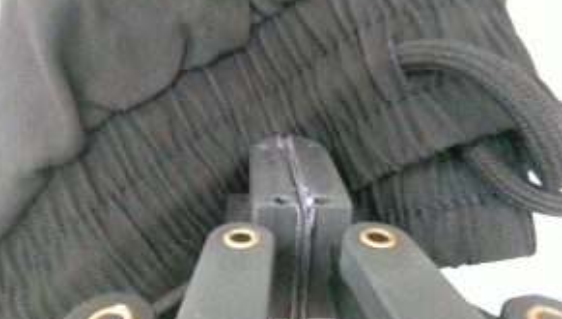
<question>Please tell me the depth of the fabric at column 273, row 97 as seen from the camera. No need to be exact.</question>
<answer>10 cm</answer>
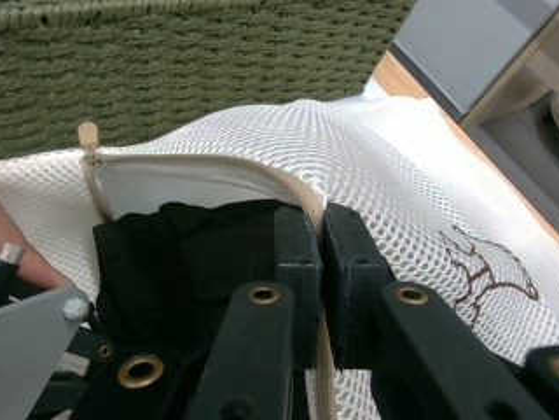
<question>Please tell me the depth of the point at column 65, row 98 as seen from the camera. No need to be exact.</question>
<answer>23 cm</answer>
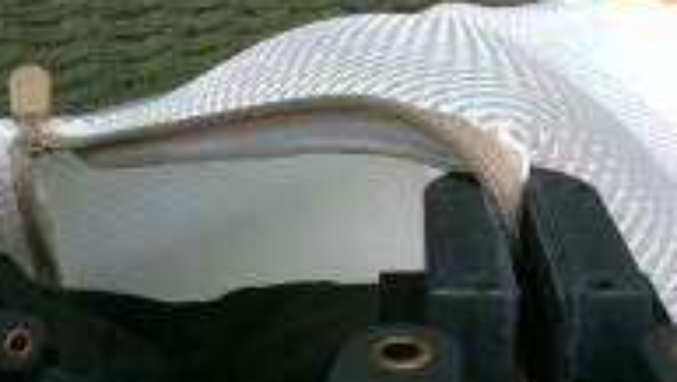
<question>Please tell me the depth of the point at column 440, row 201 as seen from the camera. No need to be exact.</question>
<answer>10 cm</answer>
